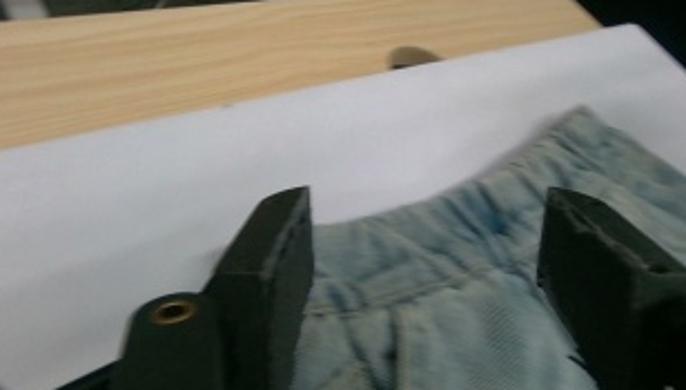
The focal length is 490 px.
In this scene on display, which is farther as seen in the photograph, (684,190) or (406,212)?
(684,190)

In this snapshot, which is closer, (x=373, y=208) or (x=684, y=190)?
(x=373, y=208)

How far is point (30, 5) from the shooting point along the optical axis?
111.7 centimetres

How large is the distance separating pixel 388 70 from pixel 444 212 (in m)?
0.146

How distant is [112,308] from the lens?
170mm

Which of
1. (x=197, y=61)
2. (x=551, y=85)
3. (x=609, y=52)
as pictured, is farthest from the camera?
(x=609, y=52)

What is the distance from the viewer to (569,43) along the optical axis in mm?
369

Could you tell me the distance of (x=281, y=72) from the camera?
290 mm

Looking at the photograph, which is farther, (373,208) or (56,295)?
(373,208)

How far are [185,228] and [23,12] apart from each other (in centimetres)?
117.5

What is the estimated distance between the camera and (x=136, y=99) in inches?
9.85

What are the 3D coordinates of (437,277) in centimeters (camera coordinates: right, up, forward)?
(3.4, -3.0, 17.2)

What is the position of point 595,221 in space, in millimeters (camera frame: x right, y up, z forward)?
(44, -5, 80)

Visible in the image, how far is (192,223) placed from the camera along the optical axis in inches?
7.68

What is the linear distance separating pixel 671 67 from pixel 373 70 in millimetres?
278

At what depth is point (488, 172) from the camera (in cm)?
25.9

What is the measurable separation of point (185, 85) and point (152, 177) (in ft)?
0.263

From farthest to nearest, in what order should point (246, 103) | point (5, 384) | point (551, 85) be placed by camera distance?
point (551, 85) > point (246, 103) > point (5, 384)

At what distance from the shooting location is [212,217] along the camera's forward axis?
0.199 m

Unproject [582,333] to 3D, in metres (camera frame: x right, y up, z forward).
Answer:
(0.041, -0.024, 0.080)

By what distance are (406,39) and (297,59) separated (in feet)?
0.302

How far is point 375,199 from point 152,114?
11.9cm

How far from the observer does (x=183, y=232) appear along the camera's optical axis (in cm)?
19.2
